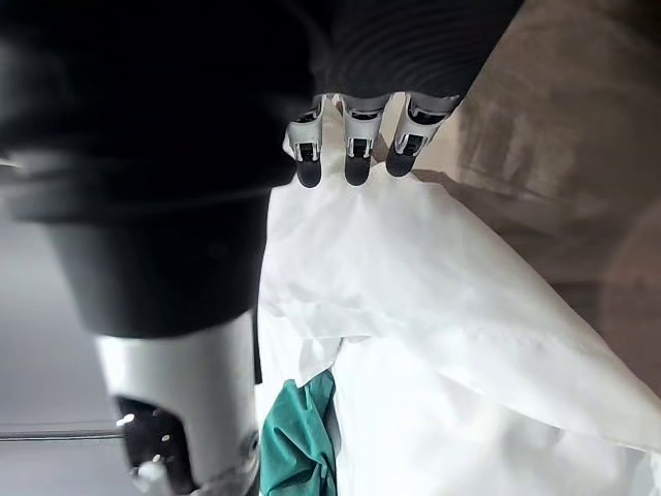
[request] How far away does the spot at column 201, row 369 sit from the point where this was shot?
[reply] 69 mm, roughly.
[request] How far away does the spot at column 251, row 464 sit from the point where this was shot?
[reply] 83 mm, roughly.
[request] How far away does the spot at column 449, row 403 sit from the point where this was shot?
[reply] 197 mm, roughly.
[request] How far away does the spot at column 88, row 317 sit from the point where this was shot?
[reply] 63 mm, roughly.
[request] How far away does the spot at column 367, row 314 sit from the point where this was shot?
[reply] 240 mm, roughly.
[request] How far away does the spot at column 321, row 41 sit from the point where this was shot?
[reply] 62 mm, roughly.
